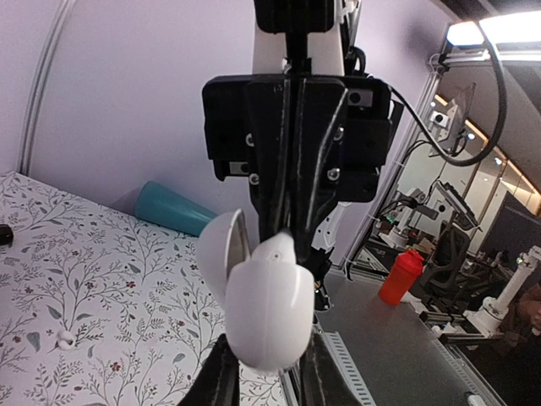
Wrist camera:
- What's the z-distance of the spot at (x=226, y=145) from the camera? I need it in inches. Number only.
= 6
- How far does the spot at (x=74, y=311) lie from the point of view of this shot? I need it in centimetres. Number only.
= 33
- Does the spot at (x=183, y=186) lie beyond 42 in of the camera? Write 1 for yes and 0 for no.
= 0
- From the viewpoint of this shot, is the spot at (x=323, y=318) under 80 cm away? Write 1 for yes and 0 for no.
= 1
